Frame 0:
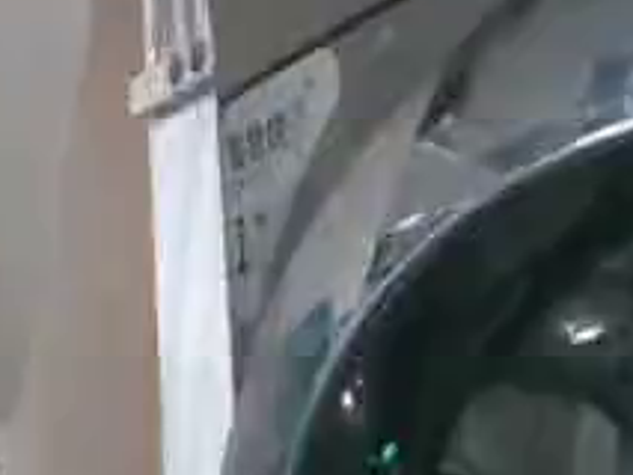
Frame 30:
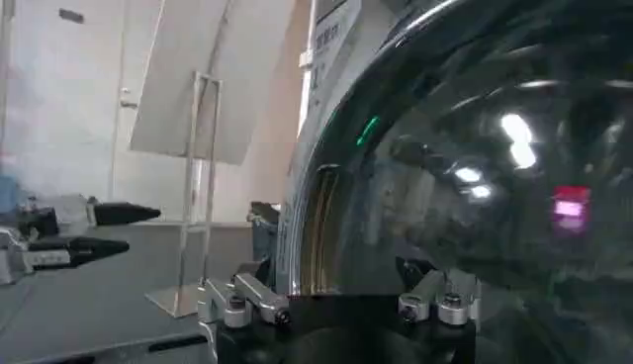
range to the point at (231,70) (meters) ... 1.53
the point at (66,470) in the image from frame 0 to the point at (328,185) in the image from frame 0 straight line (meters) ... 2.97
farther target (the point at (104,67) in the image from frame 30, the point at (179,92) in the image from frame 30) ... point at (104,67) in the image from frame 30
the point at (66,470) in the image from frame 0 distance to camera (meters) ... 3.22
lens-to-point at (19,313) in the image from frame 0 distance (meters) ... 1.76
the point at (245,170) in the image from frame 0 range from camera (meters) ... 0.56
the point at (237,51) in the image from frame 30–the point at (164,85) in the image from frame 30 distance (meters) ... 0.38
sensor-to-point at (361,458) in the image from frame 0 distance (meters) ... 0.45
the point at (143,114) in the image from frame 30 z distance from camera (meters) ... 1.30
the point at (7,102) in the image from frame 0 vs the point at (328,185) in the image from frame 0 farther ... point at (7,102) in the image from frame 0
